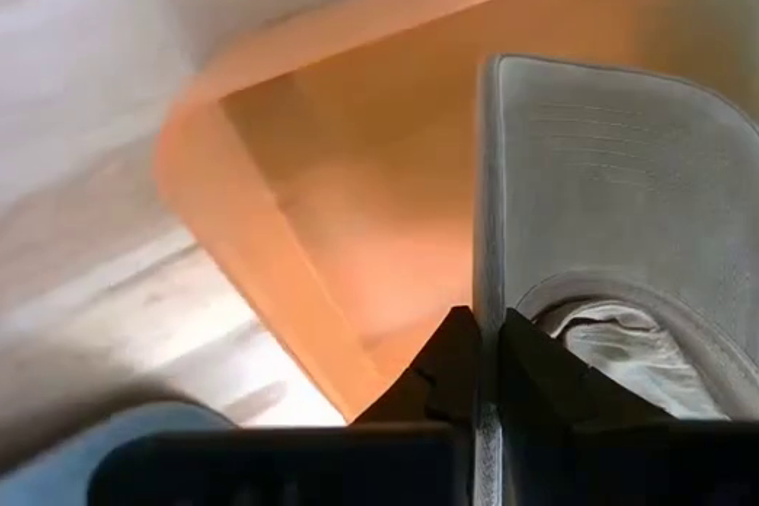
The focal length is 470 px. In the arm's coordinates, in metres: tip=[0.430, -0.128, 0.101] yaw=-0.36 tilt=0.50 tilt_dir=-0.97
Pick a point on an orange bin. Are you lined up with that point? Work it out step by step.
Orange bin: pixel (335, 172)
Where the gripper would land: (363, 146)
Error right in the image ≈ -0.012 m
Error up in the image ≈ -0.010 m
Image right, in the arm's axes = (cos(yaw), sin(yaw)) = (cos(-0.36), sin(-0.36)) = (0.936, -0.352)
Image up, in the arm's axes = (-sin(yaw), cos(yaw)) = (0.352, 0.936)
Move = error right * image right + error up * image up = -0.012 * (0.936, -0.352) + (-0.010) * (0.352, 0.936) = (-0.015, -0.005) m
New position = tip + move = (0.430, -0.128) + (-0.015, -0.005) = (0.415, -0.133) m
Distance to move = sqrt((-0.015)^2 + (-0.005)^2) = 0.016 m
Lined up (within 0.02 m)? 0.016 < 0.02, so yes
